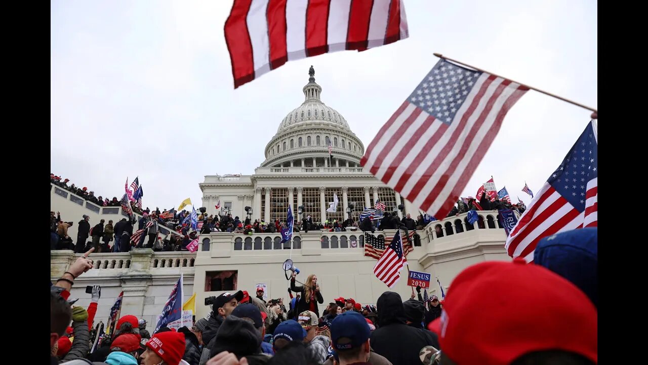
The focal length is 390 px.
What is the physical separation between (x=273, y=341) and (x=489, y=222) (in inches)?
657

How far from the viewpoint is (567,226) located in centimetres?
496

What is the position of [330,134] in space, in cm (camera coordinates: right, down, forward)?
(118, -901, 7325)

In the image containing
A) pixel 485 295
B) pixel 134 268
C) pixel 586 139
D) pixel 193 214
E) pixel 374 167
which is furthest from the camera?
pixel 193 214

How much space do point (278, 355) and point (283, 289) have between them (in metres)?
17.3

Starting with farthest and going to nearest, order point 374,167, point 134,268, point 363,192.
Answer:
point 363,192
point 134,268
point 374,167

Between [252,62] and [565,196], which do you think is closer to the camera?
[252,62]

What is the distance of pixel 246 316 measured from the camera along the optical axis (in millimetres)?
3270

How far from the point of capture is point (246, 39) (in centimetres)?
411

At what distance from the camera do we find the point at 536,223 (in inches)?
208

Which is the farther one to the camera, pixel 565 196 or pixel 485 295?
pixel 565 196

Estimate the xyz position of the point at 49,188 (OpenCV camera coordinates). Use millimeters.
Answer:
(-1371, 32, 1962)

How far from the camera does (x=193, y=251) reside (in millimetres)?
19250

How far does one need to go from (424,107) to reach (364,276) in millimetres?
15847

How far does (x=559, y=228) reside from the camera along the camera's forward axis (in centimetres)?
500

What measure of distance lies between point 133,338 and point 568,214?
17.8 feet

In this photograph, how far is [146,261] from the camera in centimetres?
1780

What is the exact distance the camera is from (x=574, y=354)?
1.17 meters

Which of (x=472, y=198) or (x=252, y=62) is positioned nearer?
(x=252, y=62)

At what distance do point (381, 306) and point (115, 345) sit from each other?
283 cm

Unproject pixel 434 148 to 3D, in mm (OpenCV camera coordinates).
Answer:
(1132, -351, 4043)

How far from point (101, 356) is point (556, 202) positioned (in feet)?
19.4

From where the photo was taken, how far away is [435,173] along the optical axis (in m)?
3.97
